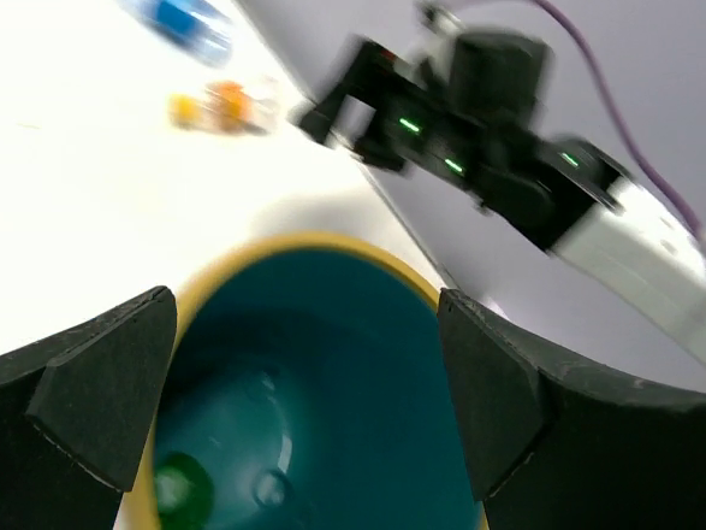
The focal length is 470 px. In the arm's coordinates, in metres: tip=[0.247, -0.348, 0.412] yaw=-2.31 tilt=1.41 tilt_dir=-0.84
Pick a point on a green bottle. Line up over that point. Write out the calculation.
Green bottle: at (182, 481)
Where the gripper would land: (113, 431)
Offset right in the image ≈ 0.067 m
Offset up in the image ≈ -0.041 m
Image right, in the arm's axes = (cos(yaw), sin(yaw)) = (cos(-2.31), sin(-2.31)) = (-0.674, -0.739)
Image up, in the arm's axes = (-sin(yaw), cos(yaw)) = (0.739, -0.674)
Move = offset right * image right + offset up * image up = 0.067 * (-0.674, -0.739) + (-0.041) * (0.739, -0.674) = (-0.075, -0.022) m
Target = tip + move = (0.247, -0.348) + (-0.075, -0.022) = (0.172, -0.370) m
Length of the move = sqrt((-0.075)^2 + (-0.022)^2) = 0.078 m
Lined up already (within 0.02 m)? 0.078 >= 0.02, so no
